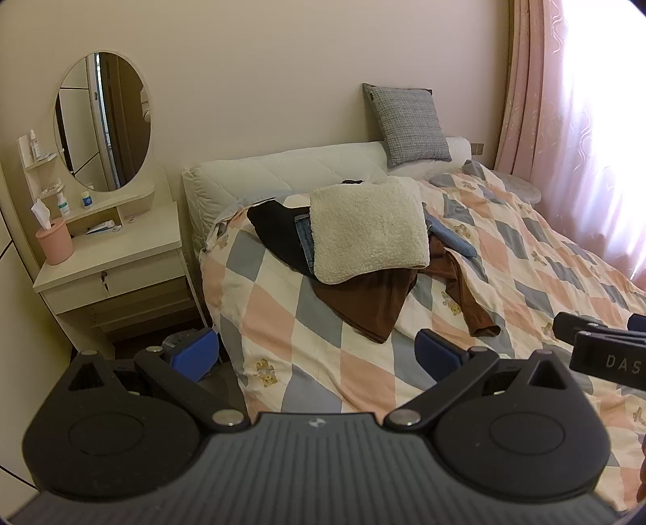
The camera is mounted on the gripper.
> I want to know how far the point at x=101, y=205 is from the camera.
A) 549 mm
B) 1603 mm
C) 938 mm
C
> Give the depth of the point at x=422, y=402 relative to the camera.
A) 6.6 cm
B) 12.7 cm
A
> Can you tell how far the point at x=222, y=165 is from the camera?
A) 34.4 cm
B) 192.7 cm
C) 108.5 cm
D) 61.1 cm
C
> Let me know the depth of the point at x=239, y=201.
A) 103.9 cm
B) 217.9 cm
A
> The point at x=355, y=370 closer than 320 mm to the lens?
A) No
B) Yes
A
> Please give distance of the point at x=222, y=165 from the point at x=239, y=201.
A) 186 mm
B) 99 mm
A
